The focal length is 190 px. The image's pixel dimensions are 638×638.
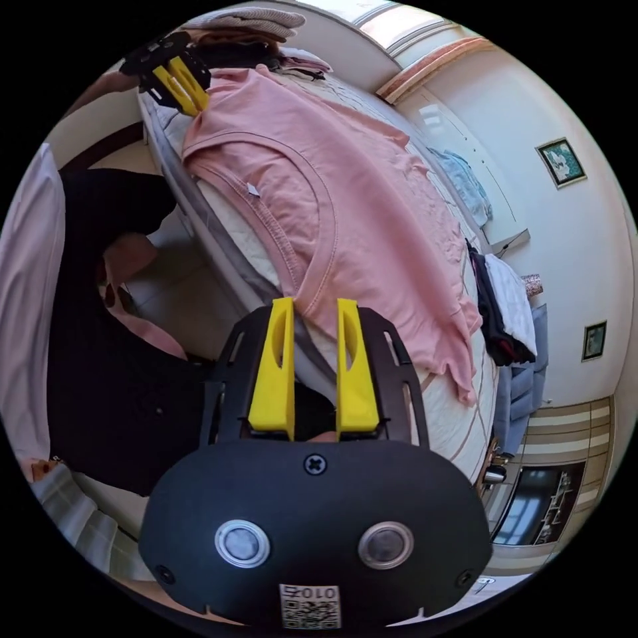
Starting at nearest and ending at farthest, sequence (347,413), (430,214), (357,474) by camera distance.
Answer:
(357,474) → (347,413) → (430,214)

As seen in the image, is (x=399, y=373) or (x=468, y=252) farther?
(x=468, y=252)

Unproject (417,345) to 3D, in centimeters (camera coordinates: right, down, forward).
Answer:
(12.8, 2.7, 21.8)

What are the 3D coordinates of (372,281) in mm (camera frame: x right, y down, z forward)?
(61, -47, 197)

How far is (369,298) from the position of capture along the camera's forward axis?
0.195 metres

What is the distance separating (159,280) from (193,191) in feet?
1.956

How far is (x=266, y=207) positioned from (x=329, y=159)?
0.121 m

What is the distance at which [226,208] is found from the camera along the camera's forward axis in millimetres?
183

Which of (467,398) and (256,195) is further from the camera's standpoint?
(467,398)

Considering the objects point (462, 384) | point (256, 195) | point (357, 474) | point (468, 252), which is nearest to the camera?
point (357, 474)

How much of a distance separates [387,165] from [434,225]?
0.563 feet

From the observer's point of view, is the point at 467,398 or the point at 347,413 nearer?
the point at 347,413

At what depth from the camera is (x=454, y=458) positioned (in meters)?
0.251

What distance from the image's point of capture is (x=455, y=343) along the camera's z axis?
9.56 inches

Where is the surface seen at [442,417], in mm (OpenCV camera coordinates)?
(204, 151, 240)

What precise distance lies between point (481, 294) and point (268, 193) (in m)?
0.653

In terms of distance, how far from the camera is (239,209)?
18.0 cm

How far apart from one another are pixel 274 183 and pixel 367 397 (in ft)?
0.744

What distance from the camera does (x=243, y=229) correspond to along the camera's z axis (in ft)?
0.605

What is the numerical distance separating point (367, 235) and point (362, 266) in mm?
48

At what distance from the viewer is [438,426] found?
236 mm

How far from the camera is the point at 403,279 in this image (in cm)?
22.4

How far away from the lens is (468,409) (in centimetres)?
27.7
